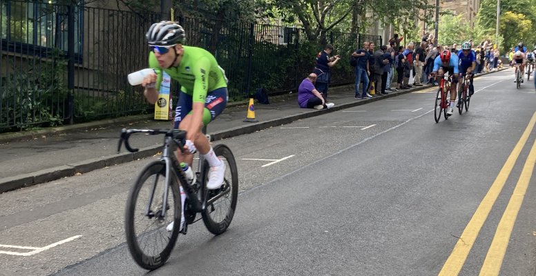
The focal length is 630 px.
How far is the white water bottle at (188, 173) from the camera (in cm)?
520.5
